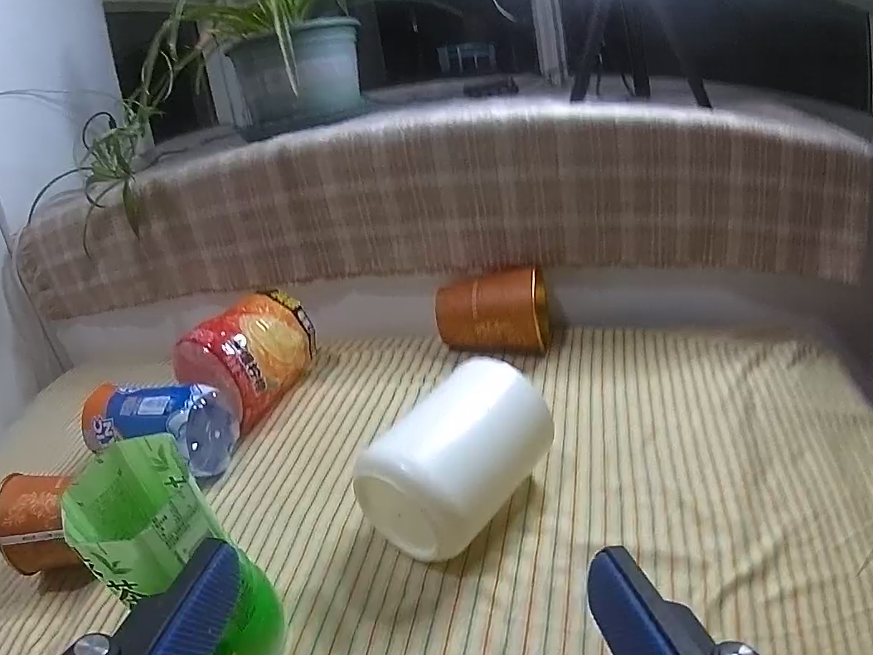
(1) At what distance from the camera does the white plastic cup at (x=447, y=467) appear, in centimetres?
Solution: 23.5 centimetres from the camera.
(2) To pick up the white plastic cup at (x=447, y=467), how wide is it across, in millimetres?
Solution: Close to 67 millimetres.
